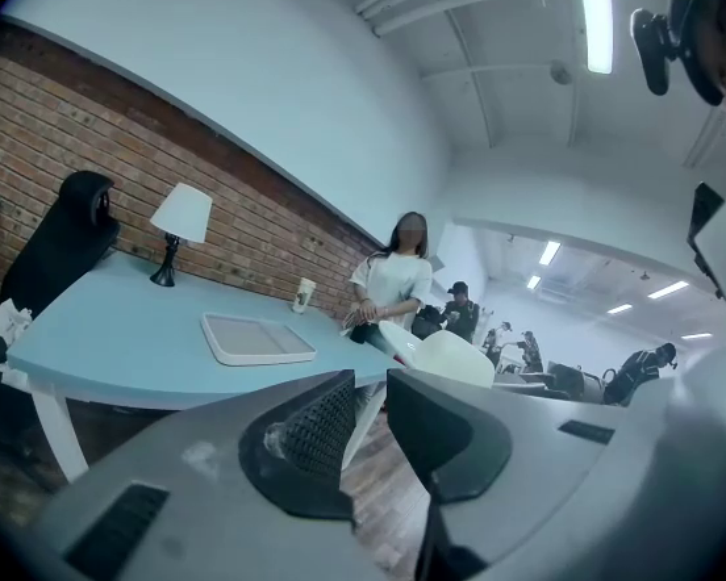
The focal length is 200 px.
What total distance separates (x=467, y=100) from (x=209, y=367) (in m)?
2.636

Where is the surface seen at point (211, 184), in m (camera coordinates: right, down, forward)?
(-0.742, -0.500, 0.748)

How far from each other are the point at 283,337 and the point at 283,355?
143 mm

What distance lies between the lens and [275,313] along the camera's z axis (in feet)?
3.048

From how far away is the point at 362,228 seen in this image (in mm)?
1398

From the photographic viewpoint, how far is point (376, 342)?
1133mm

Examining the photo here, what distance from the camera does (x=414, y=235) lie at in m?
1.183

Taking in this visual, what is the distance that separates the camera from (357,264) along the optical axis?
65.98 inches

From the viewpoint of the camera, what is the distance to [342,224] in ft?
4.658

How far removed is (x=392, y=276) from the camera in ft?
3.729

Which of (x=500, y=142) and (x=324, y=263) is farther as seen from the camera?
(x=500, y=142)

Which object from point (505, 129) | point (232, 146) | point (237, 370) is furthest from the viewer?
point (505, 129)

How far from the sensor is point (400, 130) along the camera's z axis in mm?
1319

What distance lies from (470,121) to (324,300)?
2.411m

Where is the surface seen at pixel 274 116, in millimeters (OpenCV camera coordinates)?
(-436, -835, 709)

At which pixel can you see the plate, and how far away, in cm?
(258,341), 54.9 cm

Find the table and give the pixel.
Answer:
(115, 346)

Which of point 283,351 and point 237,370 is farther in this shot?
point 283,351

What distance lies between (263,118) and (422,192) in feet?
5.108
